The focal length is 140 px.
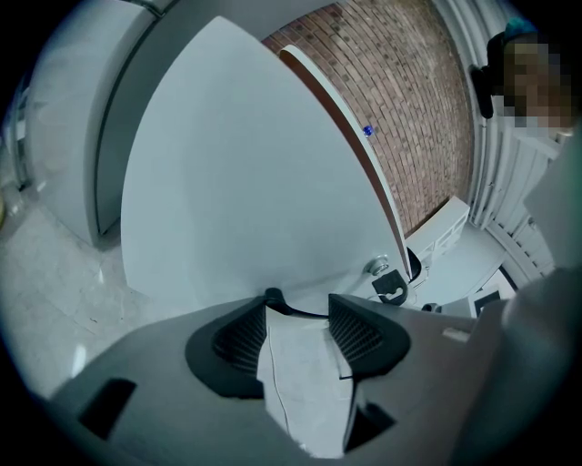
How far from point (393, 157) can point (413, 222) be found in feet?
3.199

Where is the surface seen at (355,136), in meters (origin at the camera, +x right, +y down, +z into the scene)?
(0.097, -0.154, 0.189)

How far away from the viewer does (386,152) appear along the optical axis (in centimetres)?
78.5

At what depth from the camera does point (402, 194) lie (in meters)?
1.051

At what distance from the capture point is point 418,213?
1267mm

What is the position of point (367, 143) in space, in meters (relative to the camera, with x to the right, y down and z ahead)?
(0.121, -0.146, 0.192)

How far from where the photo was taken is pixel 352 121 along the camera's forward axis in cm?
16.8

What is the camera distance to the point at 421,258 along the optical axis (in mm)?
1365

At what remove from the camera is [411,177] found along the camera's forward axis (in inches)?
37.20

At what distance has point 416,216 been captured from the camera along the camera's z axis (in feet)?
4.231

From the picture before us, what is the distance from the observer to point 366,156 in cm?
21.1

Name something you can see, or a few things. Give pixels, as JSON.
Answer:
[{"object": "red-brown brick wall", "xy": [409, 108]}, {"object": "black-headed key", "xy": [394, 288]}, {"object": "small round silver lock", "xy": [378, 266]}]
